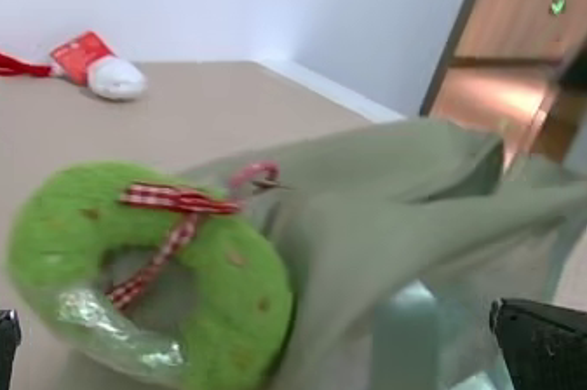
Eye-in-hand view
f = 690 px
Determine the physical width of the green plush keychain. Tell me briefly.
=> The real-world width of the green plush keychain is close to 3.0 inches.
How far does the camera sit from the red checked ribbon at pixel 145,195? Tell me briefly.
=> Measured from the camera, the red checked ribbon at pixel 145,195 is 7.4 inches away.
